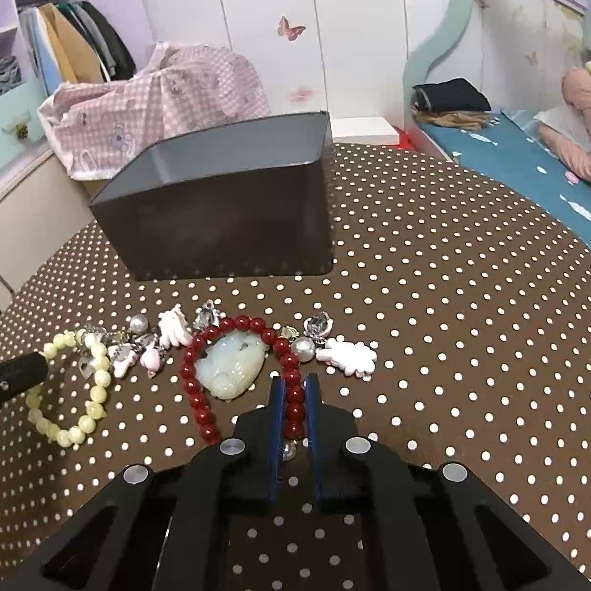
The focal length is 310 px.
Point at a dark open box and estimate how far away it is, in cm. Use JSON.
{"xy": [224, 221], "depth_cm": 15.3}
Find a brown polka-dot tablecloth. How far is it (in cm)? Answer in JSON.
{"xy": [448, 331], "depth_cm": 13.8}
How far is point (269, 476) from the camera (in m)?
0.067
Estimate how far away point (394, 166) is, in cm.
24.7
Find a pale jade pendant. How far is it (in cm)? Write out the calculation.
Pixel: (231, 363)
Edge pixels: (207, 389), (259, 336)
Apparent span = sqrt((259 - 207)**2 + (389 - 336)**2) = 74 px
True span ~ 3.5 cm
Distance = focal length * true span / apparent span = 310 * 3.5 / 74 = 14.7 cm
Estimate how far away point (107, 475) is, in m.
0.116
